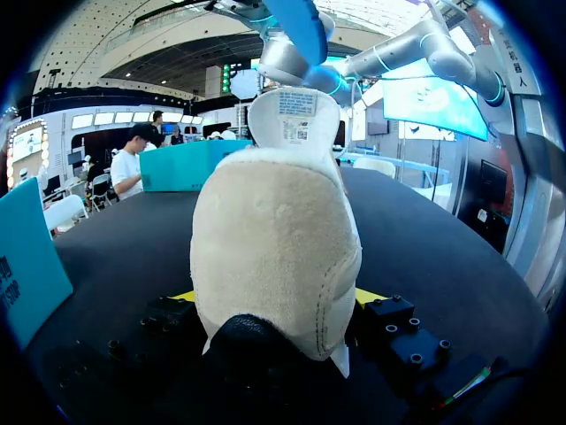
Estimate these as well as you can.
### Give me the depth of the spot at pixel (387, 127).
~445.2 cm

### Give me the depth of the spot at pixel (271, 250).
~5.8 cm

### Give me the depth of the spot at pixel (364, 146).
~550.1 cm

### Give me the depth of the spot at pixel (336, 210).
~6.2 cm

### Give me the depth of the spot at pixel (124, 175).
~108.3 cm

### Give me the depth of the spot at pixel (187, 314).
~6.7 cm

